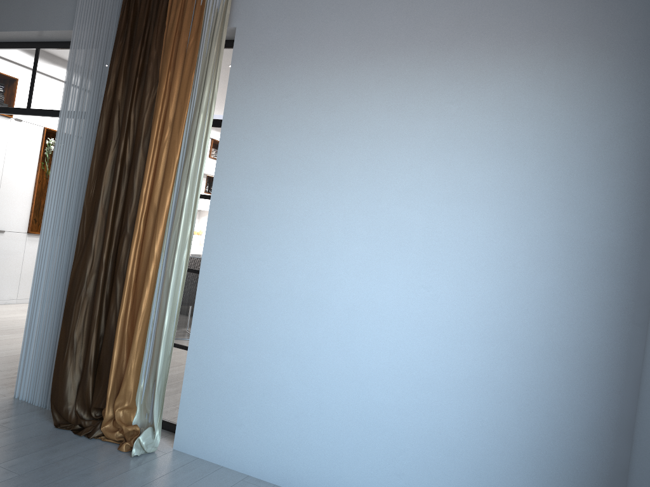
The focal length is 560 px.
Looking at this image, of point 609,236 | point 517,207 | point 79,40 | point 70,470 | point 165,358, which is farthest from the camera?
point 79,40

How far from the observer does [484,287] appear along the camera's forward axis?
287 cm

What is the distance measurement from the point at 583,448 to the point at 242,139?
250cm

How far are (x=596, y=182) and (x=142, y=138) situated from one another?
8.91ft

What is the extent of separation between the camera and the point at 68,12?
13.7 feet

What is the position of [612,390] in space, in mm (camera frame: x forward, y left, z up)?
(2614, -1337, -751)

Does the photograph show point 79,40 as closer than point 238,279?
No

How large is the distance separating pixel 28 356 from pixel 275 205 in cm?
219

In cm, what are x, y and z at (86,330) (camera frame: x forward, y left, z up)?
(369, 157, -67)

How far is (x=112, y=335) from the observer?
3636mm

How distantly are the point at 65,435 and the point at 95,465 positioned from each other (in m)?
0.48

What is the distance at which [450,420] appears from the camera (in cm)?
289

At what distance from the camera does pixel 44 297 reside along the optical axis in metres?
4.00

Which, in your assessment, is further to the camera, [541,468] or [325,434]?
[325,434]

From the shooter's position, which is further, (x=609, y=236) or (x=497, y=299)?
(x=497, y=299)

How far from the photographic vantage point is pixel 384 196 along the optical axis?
3.12 metres

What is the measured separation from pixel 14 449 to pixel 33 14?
10.4 feet

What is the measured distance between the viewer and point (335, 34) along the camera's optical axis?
331 centimetres

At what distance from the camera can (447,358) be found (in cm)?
292

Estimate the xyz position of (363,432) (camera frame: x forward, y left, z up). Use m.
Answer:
(3.07, -0.21, -1.11)

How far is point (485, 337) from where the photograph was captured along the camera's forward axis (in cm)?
286

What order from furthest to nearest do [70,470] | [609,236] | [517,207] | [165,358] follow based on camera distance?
[165,358] → [70,470] → [517,207] → [609,236]

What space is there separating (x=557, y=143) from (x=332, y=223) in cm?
125
